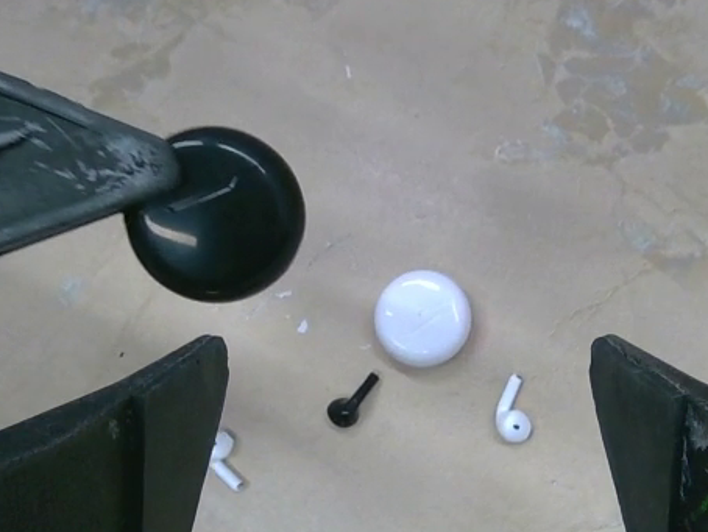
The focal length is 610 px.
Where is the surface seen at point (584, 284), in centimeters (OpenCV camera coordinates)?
(11.9, 1.0, 30.6)

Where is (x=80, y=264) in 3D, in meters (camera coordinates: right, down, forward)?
(-0.165, -0.001, 0.387)

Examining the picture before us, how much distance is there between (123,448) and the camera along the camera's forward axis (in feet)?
0.329

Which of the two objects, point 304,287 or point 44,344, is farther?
point 44,344

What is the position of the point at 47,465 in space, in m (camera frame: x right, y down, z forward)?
(-0.039, 0.026, 0.081)

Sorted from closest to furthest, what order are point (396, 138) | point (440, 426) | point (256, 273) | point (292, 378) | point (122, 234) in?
1. point (256, 273)
2. point (440, 426)
3. point (292, 378)
4. point (396, 138)
5. point (122, 234)

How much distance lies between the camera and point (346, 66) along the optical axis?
378 mm

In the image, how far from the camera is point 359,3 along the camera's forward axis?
38.8 centimetres

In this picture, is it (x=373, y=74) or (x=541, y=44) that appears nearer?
(x=541, y=44)

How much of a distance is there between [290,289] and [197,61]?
0.555 feet

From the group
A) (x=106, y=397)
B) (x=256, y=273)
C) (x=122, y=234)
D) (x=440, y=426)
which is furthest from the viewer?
(x=122, y=234)

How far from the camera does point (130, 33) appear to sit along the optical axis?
428mm

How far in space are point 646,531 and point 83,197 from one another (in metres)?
0.147

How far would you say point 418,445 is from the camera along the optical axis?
0.306 metres

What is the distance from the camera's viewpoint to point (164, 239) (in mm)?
170

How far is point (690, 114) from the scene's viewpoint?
31.5 cm

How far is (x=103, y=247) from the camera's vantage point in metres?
0.386

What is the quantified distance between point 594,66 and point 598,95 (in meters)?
0.019

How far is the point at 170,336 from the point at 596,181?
9.91 inches

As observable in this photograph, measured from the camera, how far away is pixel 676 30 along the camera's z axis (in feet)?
1.083

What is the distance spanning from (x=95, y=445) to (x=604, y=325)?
26.3cm

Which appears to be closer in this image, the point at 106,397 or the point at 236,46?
the point at 106,397

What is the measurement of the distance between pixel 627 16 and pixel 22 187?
325mm
